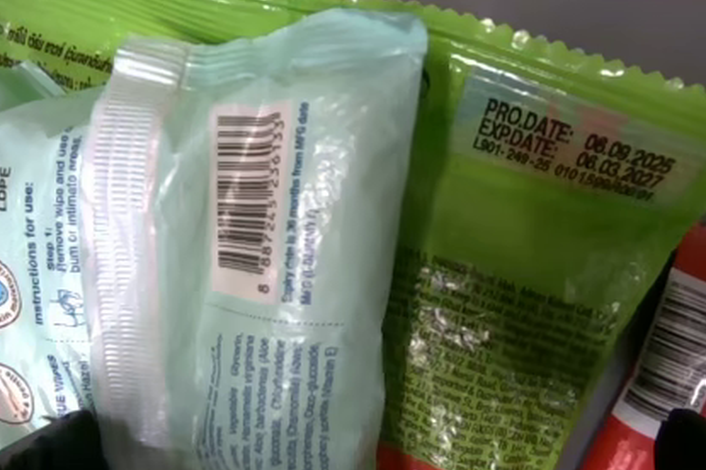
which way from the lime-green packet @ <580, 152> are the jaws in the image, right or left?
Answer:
Left.
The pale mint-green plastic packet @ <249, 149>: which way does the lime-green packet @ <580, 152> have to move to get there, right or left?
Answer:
Left.
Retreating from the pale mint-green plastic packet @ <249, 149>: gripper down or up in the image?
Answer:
Down.
